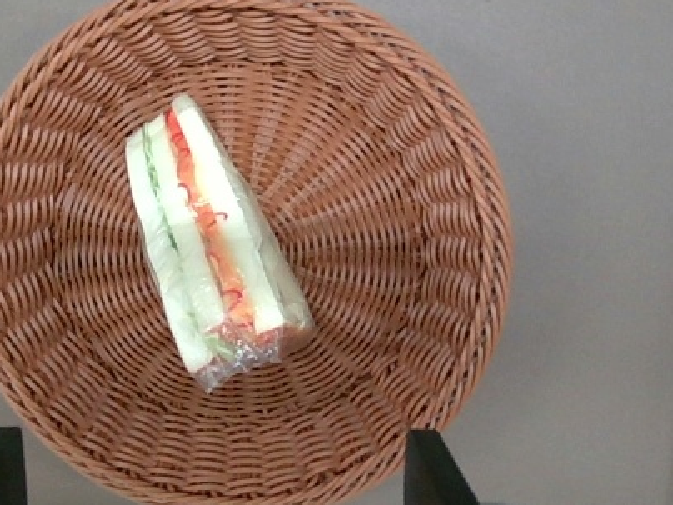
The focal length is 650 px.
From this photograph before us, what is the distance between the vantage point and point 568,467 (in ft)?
1.418

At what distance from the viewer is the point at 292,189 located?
1.191 feet

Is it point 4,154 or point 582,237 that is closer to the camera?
point 4,154

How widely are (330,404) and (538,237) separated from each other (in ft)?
0.526

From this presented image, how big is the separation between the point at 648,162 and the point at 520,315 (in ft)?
0.382

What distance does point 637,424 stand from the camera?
16.93 inches

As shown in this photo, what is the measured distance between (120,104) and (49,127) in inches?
1.68

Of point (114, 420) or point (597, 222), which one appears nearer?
point (114, 420)

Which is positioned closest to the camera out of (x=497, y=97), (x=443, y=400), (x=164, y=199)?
(x=164, y=199)

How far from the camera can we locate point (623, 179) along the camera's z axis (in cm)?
39.9

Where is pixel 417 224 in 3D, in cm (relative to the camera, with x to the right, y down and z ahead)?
(4.6, -1.7, 38.1)

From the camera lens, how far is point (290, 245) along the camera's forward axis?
1.218ft

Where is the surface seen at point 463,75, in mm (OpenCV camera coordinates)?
(73, -102, 379)

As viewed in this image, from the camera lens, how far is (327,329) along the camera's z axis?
0.384 m

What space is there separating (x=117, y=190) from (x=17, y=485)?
24.0 cm

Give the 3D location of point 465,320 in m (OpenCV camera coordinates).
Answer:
(0.068, 0.036, 0.355)

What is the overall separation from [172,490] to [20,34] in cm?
27.7

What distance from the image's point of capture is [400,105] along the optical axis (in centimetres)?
34.4

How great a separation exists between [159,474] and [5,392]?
3.83 inches

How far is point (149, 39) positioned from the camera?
12.74 inches

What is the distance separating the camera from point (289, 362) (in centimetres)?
38.7

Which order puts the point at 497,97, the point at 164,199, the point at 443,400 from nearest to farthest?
the point at 164,199, the point at 443,400, the point at 497,97

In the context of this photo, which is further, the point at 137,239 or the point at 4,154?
the point at 137,239
